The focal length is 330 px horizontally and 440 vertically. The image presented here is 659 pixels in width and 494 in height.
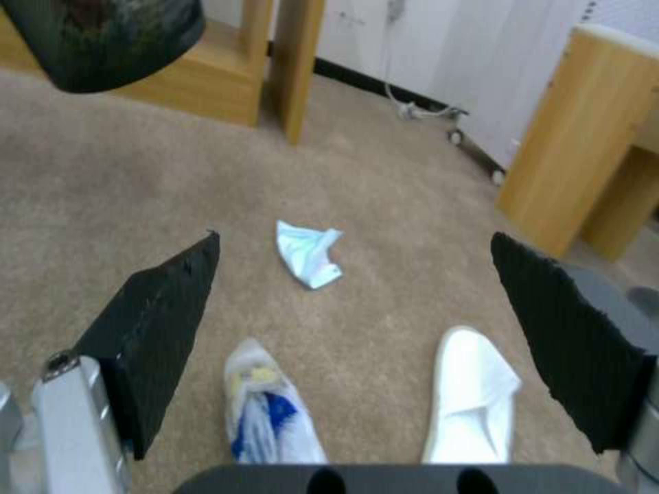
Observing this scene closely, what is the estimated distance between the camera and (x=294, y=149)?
0.826m

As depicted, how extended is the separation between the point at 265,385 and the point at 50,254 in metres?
0.298

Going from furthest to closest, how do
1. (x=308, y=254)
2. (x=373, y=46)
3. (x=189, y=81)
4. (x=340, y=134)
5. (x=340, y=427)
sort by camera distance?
1. (x=373, y=46)
2. (x=340, y=134)
3. (x=189, y=81)
4. (x=308, y=254)
5. (x=340, y=427)

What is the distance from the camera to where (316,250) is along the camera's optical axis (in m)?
0.518

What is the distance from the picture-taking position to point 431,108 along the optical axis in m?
1.753

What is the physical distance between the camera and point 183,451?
30.2 cm

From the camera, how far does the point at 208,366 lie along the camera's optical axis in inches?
14.41

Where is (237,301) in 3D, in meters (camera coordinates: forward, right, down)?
(0.441, -0.123, 0.055)

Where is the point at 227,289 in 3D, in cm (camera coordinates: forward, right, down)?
(44.9, -13.9, 4.4)

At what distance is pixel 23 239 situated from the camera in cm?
39.4

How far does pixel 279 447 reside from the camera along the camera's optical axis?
284mm

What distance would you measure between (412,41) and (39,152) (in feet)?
4.846

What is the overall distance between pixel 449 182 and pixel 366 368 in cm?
76.9

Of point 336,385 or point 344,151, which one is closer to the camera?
point 336,385

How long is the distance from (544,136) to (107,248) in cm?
104.6

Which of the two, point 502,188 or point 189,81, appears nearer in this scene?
point 189,81

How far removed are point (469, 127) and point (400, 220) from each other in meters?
0.805

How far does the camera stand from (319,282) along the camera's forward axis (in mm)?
516

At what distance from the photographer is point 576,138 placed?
85.3 cm

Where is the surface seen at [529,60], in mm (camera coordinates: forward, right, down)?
(1130, 681, -477)

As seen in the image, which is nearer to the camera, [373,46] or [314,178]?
[314,178]

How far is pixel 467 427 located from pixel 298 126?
62.8 cm

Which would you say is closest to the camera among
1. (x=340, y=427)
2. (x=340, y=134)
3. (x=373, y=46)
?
(x=340, y=427)
